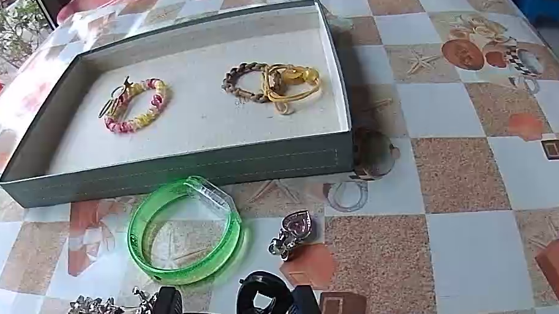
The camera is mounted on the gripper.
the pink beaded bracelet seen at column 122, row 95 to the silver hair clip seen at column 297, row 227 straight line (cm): 23
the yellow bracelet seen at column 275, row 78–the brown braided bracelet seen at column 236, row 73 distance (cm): 4
